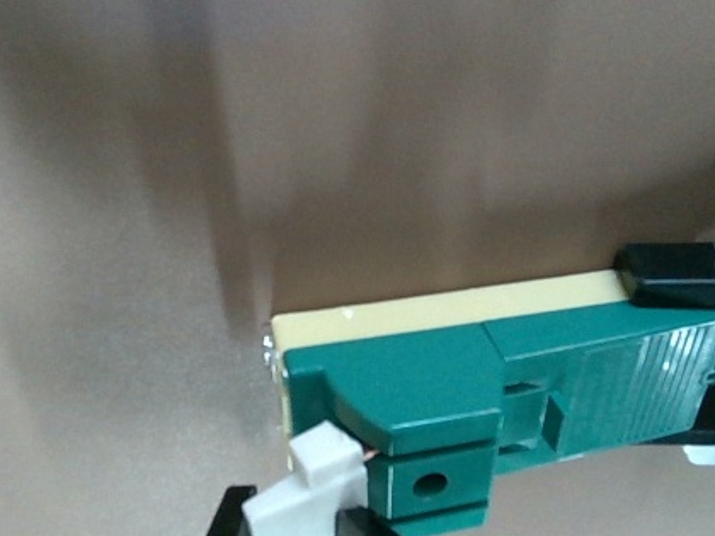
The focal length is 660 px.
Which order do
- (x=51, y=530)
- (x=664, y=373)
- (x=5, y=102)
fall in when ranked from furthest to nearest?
1. (x=51, y=530)
2. (x=664, y=373)
3. (x=5, y=102)

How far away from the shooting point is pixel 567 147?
0.170 meters

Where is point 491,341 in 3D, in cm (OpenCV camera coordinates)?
(3.4, 1.9, 16.6)

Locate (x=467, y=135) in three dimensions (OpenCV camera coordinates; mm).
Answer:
(27, -32, 162)

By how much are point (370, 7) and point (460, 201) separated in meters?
0.054

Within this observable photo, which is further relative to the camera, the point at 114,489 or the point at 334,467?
the point at 114,489

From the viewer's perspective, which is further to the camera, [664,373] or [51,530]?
[51,530]

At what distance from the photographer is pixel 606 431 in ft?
0.603

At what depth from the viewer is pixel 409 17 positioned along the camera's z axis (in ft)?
0.476

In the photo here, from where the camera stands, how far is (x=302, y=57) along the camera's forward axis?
144 millimetres

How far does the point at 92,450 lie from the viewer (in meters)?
0.186

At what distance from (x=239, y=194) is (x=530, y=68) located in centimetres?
7.5

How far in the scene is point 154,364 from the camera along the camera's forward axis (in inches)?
6.93

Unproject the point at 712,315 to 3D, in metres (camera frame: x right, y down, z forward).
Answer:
(0.094, 0.013, 0.174)

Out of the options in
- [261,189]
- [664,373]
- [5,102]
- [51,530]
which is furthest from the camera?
[51,530]

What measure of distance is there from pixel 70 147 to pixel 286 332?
67mm

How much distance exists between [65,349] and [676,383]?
0.540ft

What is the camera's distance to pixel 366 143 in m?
0.158

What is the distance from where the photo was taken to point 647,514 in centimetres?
26.4

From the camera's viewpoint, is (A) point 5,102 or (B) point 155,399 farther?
(B) point 155,399

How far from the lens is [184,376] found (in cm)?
18.0

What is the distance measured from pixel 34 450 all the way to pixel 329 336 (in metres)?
0.091

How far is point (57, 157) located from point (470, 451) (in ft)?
0.374
